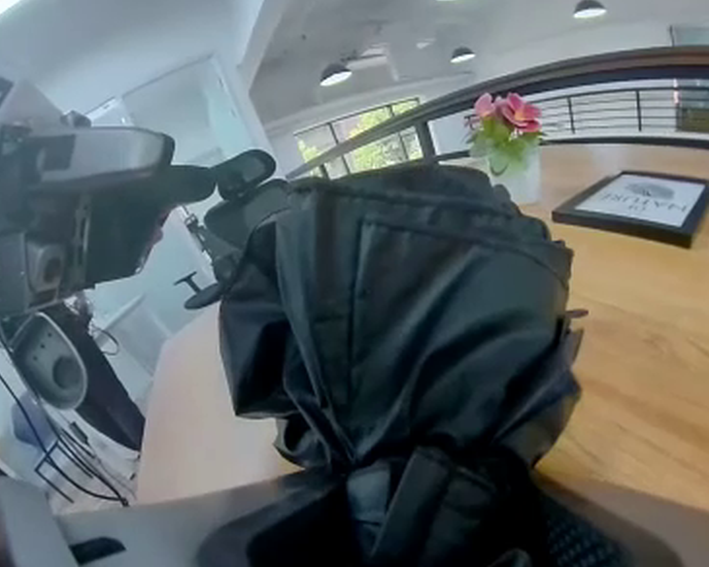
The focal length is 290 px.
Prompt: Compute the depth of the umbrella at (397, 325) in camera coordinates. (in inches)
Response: Around 3.1 in.

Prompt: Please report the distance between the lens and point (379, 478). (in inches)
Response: Maybe 2.8 in.

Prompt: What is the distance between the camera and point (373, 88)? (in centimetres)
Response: The depth is 500.9 cm.

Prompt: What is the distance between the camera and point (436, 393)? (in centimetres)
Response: Close to 7.6 cm.

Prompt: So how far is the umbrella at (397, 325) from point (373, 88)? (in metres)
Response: It comes to 6.076 m.

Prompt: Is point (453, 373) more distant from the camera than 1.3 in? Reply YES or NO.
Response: YES.

